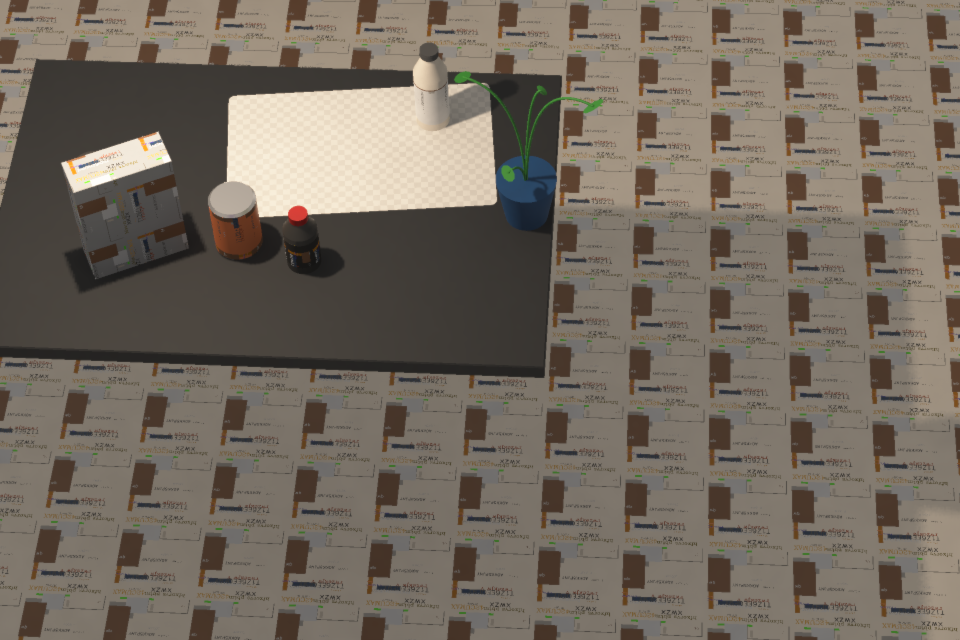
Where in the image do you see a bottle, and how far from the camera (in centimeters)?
[301, 241], 355.4 centimeters

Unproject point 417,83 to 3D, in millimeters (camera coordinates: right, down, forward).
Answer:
(-99, -376, 3709)

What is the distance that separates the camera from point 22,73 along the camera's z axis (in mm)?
5009

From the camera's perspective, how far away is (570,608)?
13.745 ft

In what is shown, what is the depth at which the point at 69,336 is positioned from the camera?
355.7cm

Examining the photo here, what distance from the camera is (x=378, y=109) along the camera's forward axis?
381.8cm

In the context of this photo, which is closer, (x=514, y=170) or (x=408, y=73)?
(x=514, y=170)

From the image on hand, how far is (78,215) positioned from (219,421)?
101.2 centimetres

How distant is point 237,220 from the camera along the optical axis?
140.08 inches

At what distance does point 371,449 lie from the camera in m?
4.406

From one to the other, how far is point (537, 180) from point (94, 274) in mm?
701

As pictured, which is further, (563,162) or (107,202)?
(563,162)

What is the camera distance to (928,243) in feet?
15.318

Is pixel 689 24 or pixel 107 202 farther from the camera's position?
pixel 689 24

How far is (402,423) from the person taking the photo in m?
4.439

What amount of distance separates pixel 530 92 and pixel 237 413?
100.0cm

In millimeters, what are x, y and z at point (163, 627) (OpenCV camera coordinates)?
(-568, 552, 4187)

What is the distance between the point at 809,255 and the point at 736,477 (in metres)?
0.554
